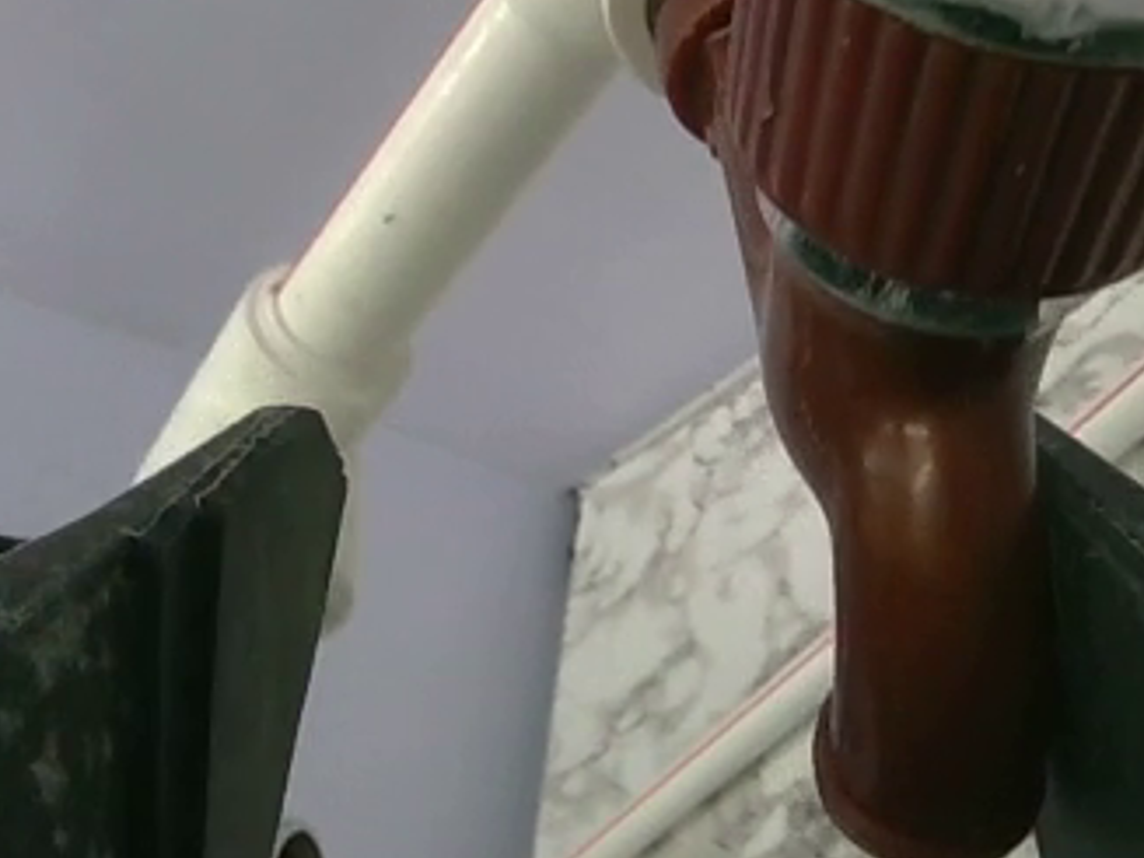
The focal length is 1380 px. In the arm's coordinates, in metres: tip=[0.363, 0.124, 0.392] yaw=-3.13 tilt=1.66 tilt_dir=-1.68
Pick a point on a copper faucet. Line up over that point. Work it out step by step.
Copper faucet: pixel (970, 134)
Spot straight below the gripper: right of the image
Error right in the image ≈ 0.060 m, ignoring height (the point only appears left of the landing spot because of the viewpoint)
Error up in the image ≈ -0.019 m
Image right, in the arm's axes = (cos(yaw), sin(yaw)) = (cos(-3.13), sin(-3.13)) = (-1.000, -0.012)
Image up, in the arm's axes = (-sin(yaw), cos(yaw)) = (0.012, -1.000)
Move = error right × image right + error up × image up = 0.060 × (-1.000, -0.012) + (-0.019) × (0.012, -1.000) = (-0.060, 0.018) m
New position = tip + move = (0.363, 0.124) + (-0.060, 0.018) = (0.303, 0.142) m
Length of the move = √((-0.060)² + 0.018²) = 0.063 m
Lined up already (within 0.02 m)? 0.063 ≥ 0.02, so no
